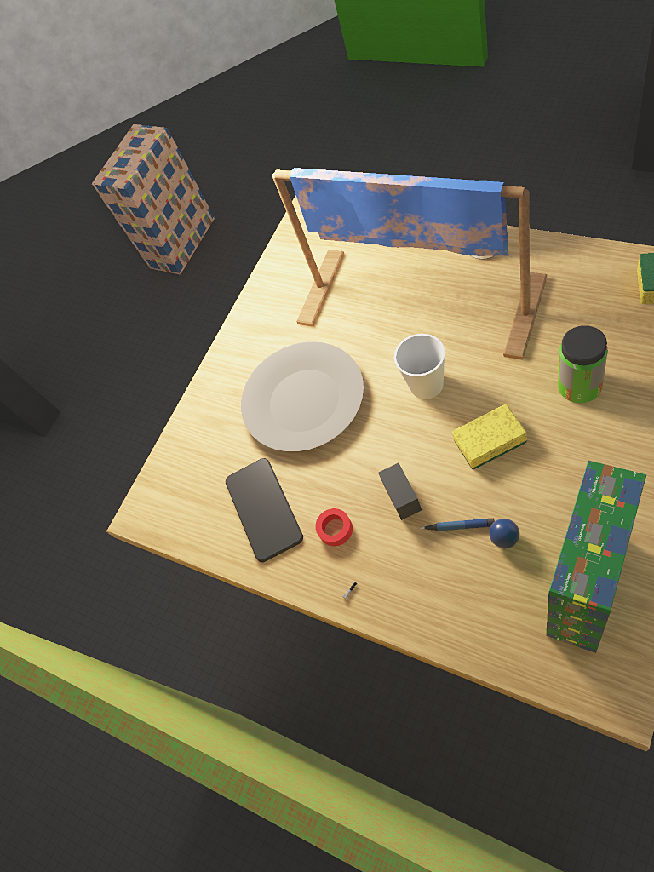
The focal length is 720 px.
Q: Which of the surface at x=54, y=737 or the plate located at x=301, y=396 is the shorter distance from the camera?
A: plate located at x=301, y=396
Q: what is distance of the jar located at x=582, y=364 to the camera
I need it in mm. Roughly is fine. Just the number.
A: 953
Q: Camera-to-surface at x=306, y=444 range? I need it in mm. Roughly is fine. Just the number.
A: 1102
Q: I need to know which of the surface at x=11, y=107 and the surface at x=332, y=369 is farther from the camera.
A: surface at x=11, y=107
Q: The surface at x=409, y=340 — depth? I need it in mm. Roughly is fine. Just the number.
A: 1068
